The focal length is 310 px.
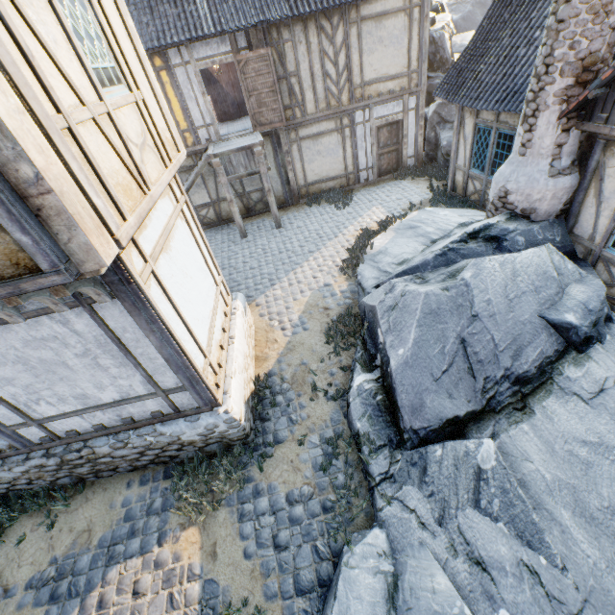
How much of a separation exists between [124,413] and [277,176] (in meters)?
10.5

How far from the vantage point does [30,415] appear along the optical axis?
178 inches

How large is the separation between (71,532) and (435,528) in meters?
5.56

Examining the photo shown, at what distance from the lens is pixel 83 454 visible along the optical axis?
4.97m

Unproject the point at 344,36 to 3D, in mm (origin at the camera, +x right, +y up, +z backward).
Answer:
(1233, 9049, -10250)

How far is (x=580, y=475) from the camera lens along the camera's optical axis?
13.4 ft

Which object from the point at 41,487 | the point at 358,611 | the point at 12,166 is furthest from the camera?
the point at 41,487

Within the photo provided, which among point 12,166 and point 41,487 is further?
point 41,487

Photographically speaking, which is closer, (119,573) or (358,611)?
(358,611)

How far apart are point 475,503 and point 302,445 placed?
262 centimetres

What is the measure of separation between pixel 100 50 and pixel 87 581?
6898 millimetres

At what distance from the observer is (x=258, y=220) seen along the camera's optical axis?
12.8 meters

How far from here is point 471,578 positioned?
3.53 m

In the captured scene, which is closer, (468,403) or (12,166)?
(12,166)

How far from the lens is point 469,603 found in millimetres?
3383

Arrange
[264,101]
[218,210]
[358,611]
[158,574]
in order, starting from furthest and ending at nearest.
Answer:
[218,210] > [264,101] > [158,574] > [358,611]

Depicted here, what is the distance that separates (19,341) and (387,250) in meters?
7.84

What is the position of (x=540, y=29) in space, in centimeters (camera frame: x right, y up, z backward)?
(541, 646, -714)

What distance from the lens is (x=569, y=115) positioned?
5488mm

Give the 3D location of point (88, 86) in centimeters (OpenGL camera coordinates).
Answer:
(-216, 219, -304)

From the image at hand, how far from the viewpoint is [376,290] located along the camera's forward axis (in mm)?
6629

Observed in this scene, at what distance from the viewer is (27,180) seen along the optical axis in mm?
2195

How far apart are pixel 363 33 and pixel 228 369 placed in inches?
467
